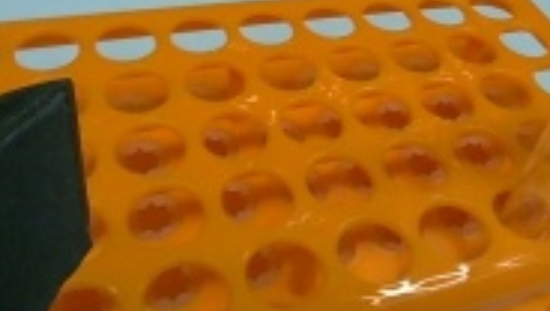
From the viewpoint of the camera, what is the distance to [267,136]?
0.600ft

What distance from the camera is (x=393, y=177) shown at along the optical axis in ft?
0.59

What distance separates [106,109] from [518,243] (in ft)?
0.38

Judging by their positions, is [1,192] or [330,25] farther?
[330,25]

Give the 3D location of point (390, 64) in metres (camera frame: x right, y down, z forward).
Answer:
(0.038, -0.030, 0.207)

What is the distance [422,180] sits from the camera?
182 millimetres

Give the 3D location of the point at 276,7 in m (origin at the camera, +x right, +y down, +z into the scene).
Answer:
(0.001, -0.051, 0.222)

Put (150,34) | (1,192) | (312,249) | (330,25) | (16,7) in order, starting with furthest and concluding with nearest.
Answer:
(16,7) → (330,25) → (150,34) → (312,249) → (1,192)

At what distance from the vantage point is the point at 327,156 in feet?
0.59

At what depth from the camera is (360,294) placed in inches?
5.99

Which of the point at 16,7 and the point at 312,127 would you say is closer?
the point at 312,127

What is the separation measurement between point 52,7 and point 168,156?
0.14 m

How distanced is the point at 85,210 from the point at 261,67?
120mm

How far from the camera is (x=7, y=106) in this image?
0.08 m

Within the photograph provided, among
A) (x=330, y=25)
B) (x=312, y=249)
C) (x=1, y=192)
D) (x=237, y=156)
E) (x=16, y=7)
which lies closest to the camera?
(x=1, y=192)

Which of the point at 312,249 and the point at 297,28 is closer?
the point at 312,249

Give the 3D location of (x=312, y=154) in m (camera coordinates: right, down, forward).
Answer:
(0.011, -0.001, 0.179)

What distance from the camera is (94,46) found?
0.661 feet

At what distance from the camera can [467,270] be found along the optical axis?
158 mm

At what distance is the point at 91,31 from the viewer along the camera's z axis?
0.21 meters

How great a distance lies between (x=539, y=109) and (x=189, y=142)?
0.11 m

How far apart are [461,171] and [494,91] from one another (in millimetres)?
47

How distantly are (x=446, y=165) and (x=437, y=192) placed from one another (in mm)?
11
